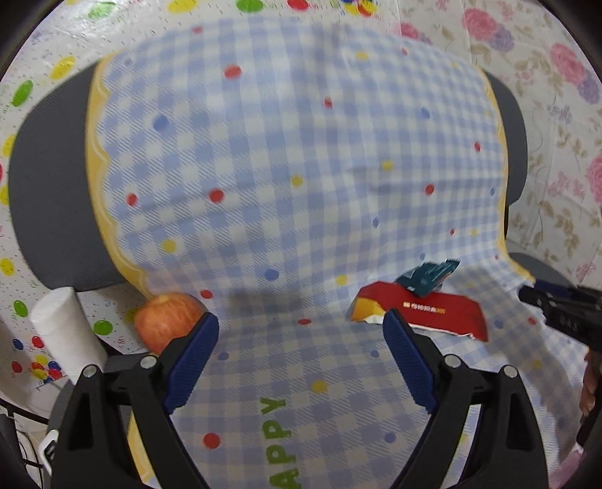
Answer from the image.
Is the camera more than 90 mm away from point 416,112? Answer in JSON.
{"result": true}
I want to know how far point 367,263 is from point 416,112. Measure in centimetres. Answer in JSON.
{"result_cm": 20.1}
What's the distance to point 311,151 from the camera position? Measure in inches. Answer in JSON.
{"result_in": 7.7}
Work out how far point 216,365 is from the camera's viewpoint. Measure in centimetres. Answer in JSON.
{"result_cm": 20.3}
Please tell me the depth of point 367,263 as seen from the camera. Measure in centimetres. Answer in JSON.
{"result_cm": 28.3}
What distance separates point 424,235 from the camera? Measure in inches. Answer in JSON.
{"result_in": 11.3}
